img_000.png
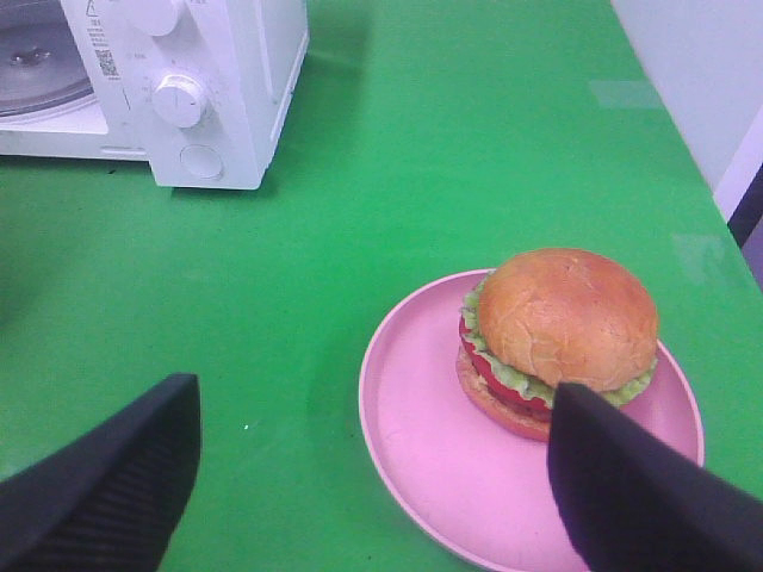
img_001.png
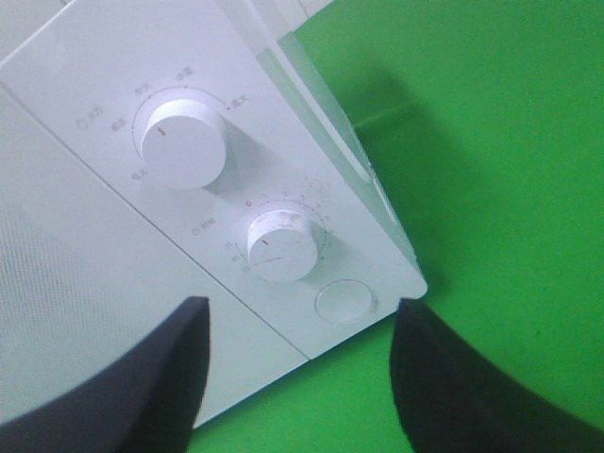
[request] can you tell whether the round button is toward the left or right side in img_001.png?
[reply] Left.
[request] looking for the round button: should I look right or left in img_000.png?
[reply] Left.
